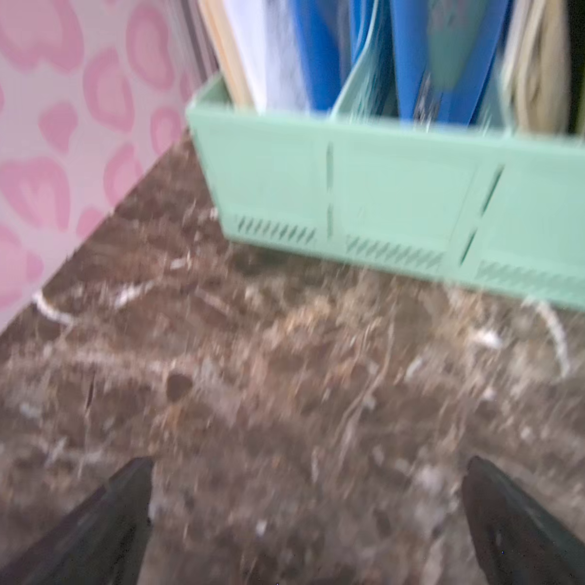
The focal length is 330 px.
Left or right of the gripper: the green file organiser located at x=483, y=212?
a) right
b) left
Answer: a
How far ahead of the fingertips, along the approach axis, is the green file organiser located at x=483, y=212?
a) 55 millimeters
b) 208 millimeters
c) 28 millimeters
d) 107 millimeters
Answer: d
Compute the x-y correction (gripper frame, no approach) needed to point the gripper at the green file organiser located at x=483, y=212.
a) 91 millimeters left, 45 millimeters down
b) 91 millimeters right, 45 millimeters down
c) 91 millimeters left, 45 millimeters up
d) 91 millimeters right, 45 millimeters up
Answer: d
